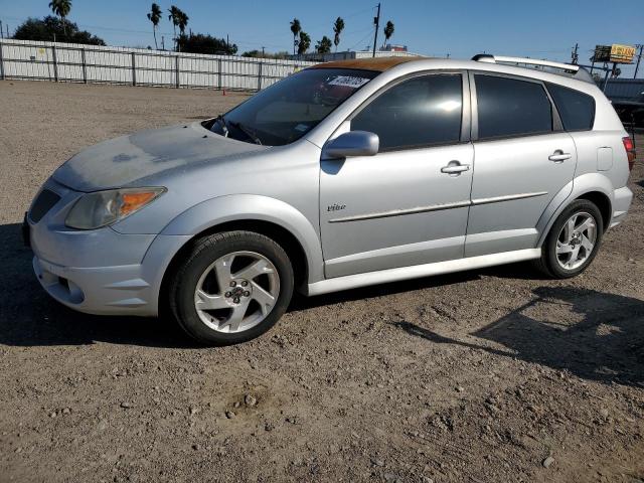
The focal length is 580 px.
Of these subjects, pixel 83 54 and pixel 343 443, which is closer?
pixel 343 443

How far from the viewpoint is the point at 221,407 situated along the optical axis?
9.64 feet

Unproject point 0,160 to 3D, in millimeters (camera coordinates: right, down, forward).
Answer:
(-4863, -1225, 8750)

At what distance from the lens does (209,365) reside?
3324 millimetres

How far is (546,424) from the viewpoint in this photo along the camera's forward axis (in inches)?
115

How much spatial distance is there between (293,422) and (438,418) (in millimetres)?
733

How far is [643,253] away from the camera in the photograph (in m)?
5.89

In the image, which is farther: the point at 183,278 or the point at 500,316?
the point at 500,316

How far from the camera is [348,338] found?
3.74 m

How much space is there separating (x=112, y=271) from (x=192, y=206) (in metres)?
0.56

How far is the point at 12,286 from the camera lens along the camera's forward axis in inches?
165

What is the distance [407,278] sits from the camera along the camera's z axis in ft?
13.3

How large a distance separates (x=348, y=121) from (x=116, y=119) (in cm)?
1370

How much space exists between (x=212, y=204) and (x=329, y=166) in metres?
0.79

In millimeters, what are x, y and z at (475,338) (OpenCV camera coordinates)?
(1014, 642, 3822)

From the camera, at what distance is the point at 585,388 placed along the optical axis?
326 centimetres

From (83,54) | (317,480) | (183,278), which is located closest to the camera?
(317,480)

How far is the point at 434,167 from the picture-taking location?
156 inches

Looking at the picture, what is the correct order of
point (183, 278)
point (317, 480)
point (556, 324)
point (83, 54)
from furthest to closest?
1. point (83, 54)
2. point (556, 324)
3. point (183, 278)
4. point (317, 480)

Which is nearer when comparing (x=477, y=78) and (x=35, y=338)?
(x=35, y=338)

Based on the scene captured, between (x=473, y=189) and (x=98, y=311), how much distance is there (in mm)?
2614

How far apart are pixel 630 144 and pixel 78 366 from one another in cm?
473

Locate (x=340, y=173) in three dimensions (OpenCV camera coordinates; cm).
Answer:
(12, -43, 363)
